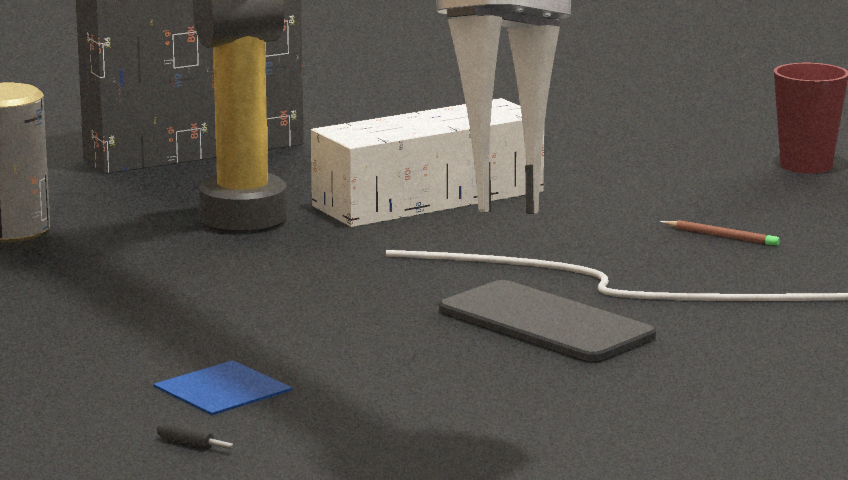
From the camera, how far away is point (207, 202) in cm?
200.9

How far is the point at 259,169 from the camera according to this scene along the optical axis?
2009 millimetres

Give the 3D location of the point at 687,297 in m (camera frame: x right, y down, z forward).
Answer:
(0.204, 0.045, 1.846)

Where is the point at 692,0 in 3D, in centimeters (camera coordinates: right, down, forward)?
(32.0, -28.6, 284.5)

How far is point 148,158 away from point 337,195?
0.783 feet

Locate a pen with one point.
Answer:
[724,232]

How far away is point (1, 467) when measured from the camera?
5.081ft

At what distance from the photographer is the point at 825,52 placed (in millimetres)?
2602

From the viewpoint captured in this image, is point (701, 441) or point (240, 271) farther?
point (240, 271)

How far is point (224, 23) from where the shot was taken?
1.950 m

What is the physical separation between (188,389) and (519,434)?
24.1 cm

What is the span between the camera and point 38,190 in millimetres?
1983

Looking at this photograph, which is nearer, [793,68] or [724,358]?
[724,358]

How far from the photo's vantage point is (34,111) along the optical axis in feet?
6.435

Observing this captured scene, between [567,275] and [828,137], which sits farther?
[828,137]

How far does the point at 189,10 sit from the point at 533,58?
689mm

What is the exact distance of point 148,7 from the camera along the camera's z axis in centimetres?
214.5

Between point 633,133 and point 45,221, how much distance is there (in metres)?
0.605
